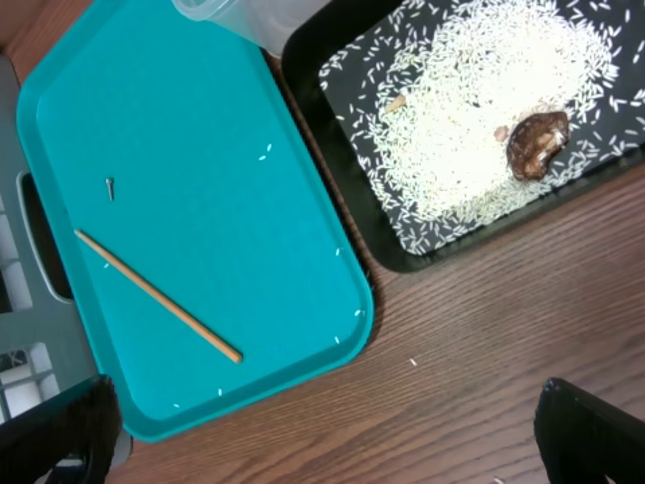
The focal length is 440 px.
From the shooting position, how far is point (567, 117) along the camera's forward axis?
264 millimetres

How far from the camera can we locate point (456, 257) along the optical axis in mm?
299

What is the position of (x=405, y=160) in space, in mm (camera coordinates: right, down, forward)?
(59, -58, 310)

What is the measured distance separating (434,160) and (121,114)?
318 mm

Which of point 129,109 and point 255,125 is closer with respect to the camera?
point 255,125

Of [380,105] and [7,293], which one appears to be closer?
[380,105]

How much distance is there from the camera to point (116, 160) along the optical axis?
0.441 m

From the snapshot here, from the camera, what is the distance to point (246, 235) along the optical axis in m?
0.372

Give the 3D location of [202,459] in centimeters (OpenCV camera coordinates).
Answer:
(-11.2, 20.3, 40.8)

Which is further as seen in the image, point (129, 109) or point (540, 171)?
point (129, 109)

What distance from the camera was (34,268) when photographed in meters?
0.440

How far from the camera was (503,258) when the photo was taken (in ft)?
0.937

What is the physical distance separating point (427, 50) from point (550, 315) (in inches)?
7.66

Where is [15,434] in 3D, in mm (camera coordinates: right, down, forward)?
(-47, 30, 67)

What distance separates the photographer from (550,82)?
268 mm

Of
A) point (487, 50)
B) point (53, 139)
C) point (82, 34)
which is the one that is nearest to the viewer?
point (487, 50)

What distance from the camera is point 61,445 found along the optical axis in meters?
0.076

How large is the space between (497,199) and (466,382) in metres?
0.126

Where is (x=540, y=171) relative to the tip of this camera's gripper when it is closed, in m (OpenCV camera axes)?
(0.131, -0.077, 0.166)

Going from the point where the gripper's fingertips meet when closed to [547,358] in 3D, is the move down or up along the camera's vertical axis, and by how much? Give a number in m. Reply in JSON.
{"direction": "down", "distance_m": 0.040}

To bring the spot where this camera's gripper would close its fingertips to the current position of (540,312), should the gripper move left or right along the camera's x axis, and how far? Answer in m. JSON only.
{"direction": "right", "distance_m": 0.139}

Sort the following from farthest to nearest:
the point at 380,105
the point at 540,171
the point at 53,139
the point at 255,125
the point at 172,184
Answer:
the point at 53,139, the point at 172,184, the point at 255,125, the point at 380,105, the point at 540,171

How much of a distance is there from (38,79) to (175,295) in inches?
11.72

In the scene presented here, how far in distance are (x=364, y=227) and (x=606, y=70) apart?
17.6cm

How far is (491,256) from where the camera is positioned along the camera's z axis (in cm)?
28.9

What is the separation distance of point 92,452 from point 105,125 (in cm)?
43.3

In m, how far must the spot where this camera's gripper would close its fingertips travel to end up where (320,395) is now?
0.270
